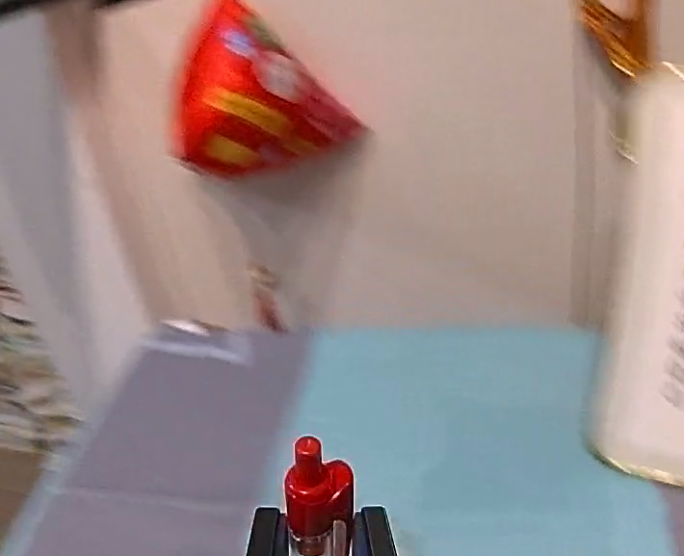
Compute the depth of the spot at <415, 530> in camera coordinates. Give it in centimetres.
~32.4 centimeters

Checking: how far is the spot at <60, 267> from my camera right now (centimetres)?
~74.8 centimeters

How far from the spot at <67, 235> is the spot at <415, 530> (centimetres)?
~59.6 centimeters

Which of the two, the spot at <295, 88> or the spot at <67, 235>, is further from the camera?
the spot at <67, 235>

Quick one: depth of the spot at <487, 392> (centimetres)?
~41.4 centimeters

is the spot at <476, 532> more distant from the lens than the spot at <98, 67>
no

